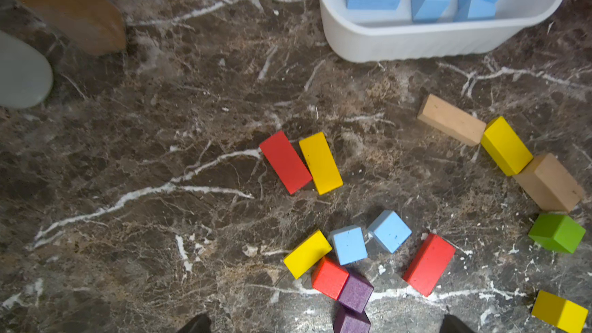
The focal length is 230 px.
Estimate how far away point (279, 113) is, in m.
0.261
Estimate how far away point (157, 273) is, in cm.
24.7
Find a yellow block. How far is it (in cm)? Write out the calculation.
Position in the image: (314, 147)
Opposite edges: (310, 136), (331, 189)
Size in the image = √((331 − 310)² + (189 − 136)²) = 57 px
Physical size ≈ 5.9 cm
Depth = focal length × physical size ÷ size in the image = 230 × 5.9 ÷ 57 = 23.8 cm
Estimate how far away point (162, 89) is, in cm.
25.3
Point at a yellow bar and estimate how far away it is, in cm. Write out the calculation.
Position in the image: (314, 247)
Opposite edges: (289, 269), (325, 238)
Size in the image = √((325 − 289)² + (269 − 238)²) = 48 px
Physical size ≈ 5.0 cm
Depth = focal length × physical size ÷ size in the image = 230 × 5.0 ÷ 48 = 24.0 cm
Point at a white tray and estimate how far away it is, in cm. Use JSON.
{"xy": [366, 34], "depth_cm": 20.5}
